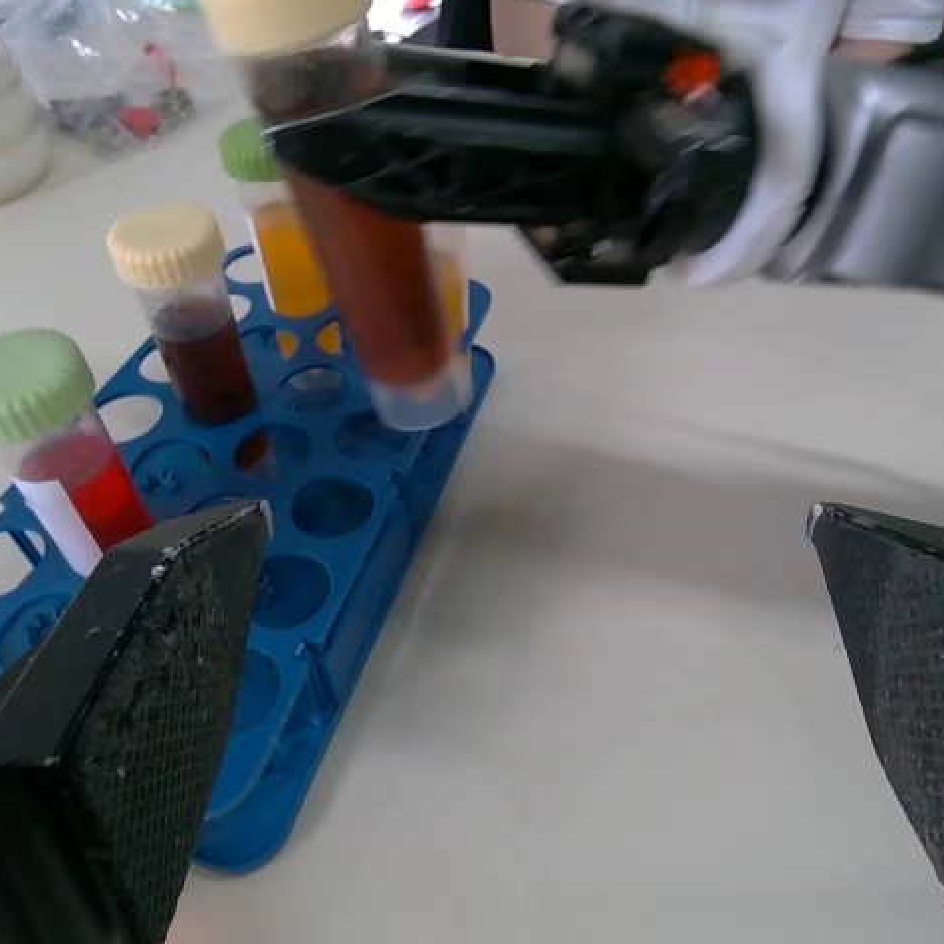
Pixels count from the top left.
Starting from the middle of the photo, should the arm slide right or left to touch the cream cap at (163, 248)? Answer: left
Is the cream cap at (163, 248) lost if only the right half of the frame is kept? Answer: yes
